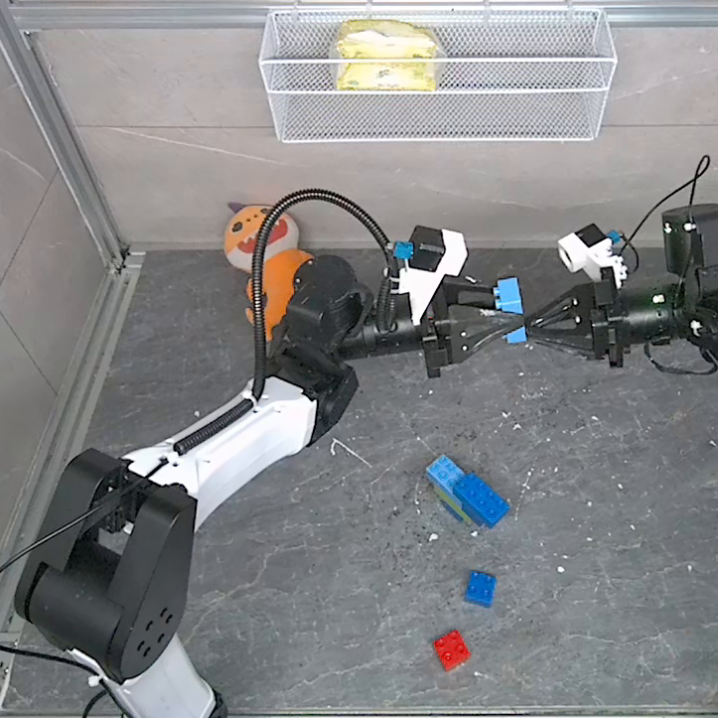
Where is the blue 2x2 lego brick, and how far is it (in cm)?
(481, 589), 85.2 cm
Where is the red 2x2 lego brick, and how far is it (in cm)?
(452, 648), 81.2 cm
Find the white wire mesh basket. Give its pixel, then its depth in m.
(368, 76), 0.883 m
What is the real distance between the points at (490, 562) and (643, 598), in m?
0.185
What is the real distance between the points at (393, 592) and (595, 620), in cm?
24.0
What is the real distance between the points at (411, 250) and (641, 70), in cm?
56.6
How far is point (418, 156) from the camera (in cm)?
112.4
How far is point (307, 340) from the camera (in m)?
0.660
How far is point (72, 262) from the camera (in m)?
1.187
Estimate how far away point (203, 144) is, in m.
1.113
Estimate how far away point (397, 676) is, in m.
0.811
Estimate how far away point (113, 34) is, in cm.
97.6
